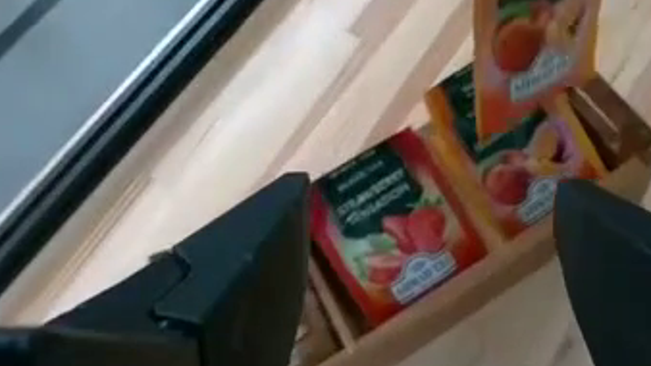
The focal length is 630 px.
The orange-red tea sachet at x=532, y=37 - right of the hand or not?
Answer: yes
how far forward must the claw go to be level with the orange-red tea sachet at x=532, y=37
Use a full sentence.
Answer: The orange-red tea sachet at x=532, y=37 lies ahead of the gripper tips, along the gripper axis, by 13.5 cm.
